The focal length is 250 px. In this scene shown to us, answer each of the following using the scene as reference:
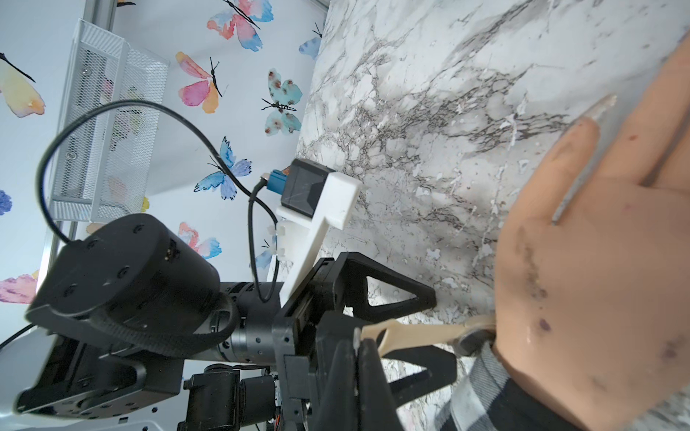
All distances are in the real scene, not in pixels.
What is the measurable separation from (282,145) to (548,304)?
65.4 cm

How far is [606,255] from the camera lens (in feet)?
0.335

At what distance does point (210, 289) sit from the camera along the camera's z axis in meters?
0.157

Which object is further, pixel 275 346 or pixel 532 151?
pixel 532 151

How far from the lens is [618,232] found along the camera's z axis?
102 millimetres

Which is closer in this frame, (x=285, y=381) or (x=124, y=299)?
(x=124, y=299)

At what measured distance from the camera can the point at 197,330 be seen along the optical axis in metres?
0.159

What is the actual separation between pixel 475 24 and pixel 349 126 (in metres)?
0.211

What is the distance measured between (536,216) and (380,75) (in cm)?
29.6

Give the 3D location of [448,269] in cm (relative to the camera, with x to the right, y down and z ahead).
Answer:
(8.7, 4.2, 20.7)

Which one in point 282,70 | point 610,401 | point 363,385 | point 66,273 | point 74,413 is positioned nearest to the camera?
point 363,385

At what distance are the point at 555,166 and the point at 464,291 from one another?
108 millimetres

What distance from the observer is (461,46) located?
0.235 m

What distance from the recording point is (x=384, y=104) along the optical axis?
328 millimetres

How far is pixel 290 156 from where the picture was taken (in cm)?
68.5

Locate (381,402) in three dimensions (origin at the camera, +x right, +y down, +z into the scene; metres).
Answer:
(0.010, 0.046, 0.066)

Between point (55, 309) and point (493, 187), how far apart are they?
25.6 centimetres

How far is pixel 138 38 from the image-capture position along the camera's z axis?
0.502 meters

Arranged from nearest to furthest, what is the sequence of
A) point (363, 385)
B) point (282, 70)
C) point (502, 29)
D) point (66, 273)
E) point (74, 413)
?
point (363, 385) < point (66, 273) < point (74, 413) < point (502, 29) < point (282, 70)

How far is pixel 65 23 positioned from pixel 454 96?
0.681m

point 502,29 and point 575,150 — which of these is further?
point 502,29

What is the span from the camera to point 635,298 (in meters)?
0.094

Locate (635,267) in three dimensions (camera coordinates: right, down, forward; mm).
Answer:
(115, 19, 96)
